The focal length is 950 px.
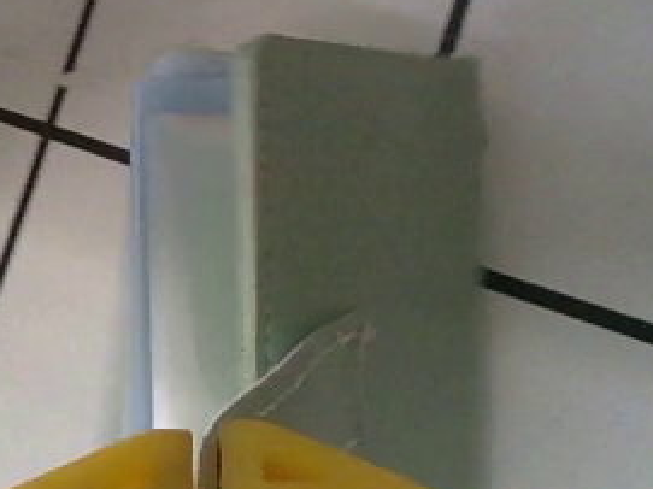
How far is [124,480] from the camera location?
8.0 cm

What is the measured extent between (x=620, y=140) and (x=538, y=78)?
0.069 feet

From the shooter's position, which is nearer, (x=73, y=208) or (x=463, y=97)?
(x=463, y=97)

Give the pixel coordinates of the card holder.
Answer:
[357,227]

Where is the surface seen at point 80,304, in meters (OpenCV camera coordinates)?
(-0.063, 0.016, 0.243)

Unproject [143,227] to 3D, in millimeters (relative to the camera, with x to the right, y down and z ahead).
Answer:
(-45, -4, 230)

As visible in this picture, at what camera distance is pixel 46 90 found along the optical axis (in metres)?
0.252

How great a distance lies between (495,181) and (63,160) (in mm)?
113

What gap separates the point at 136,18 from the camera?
0.244 meters

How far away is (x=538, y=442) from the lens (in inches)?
7.95

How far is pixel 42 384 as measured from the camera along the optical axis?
245 millimetres

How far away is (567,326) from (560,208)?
24 mm

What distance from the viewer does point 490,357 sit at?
0.206 meters

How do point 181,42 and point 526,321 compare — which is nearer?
point 526,321

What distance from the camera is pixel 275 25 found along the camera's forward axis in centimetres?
23.0

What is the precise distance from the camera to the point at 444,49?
0.215 meters

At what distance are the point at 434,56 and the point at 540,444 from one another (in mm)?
80
